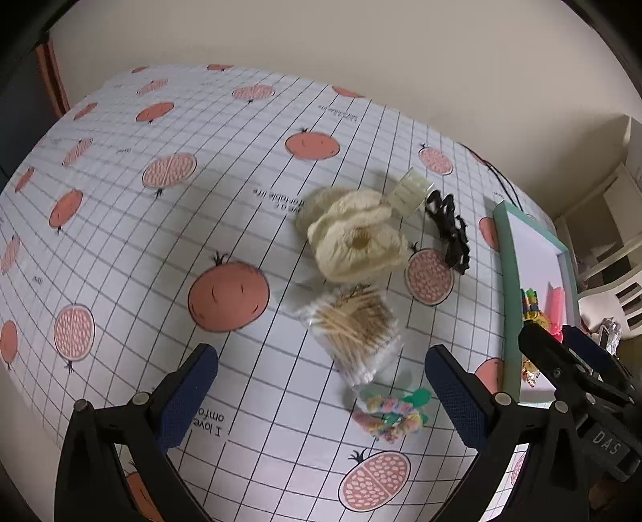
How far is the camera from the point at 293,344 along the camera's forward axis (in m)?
0.194

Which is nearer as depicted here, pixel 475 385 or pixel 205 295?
pixel 475 385

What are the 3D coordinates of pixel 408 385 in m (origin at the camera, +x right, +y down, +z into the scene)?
(0.080, 0.098, 0.197)

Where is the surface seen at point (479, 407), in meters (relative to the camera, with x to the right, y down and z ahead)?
(0.053, 0.043, 0.061)

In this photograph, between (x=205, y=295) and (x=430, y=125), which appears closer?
(x=205, y=295)

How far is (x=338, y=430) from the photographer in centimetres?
17.3

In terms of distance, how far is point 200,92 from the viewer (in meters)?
0.307

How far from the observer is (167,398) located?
6.3cm

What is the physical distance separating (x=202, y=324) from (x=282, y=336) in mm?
68

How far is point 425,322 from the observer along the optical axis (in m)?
0.223

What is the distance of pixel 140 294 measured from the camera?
18.0cm

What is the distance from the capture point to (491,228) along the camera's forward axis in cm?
30.2

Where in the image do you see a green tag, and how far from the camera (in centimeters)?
[419, 398], 17.4 centimeters

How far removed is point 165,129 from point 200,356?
0.345 m

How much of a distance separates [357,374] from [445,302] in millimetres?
130

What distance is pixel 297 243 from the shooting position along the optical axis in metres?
0.229

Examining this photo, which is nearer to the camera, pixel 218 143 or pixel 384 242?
pixel 384 242

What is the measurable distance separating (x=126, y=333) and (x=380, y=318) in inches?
8.63
